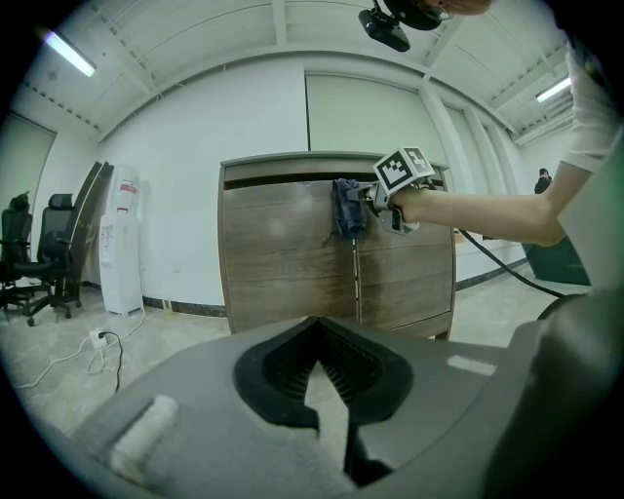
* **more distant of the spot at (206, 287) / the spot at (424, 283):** The spot at (206, 287).
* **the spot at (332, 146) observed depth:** 104.6 cm.
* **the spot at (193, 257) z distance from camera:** 88.5 cm.
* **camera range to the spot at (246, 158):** 36.8 cm.
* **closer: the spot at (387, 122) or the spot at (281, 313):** The spot at (281, 313).
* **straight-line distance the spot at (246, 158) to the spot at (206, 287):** 94.4 cm.
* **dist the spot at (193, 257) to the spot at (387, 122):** 205.5 cm.
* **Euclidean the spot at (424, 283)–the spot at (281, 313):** 44.4 cm.
